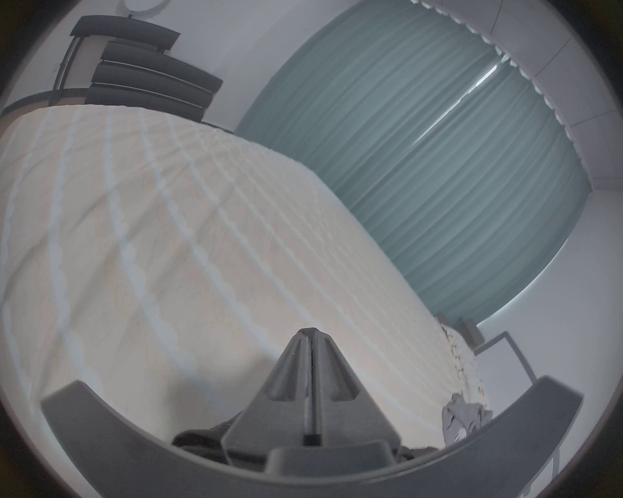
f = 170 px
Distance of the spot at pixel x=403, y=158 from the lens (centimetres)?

Somewhere near 113.1 centimetres.

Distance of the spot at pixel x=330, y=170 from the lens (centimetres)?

Somewhere near 139.1 centimetres.

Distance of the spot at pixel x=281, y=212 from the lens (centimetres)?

Somewhere near 38.6 centimetres.

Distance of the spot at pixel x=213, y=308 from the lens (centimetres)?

Somewhere near 14.9 centimetres.

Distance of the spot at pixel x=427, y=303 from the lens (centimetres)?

Somewhere near 128.4 centimetres.

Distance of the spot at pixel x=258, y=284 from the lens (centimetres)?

Somewhere near 21.0 centimetres.

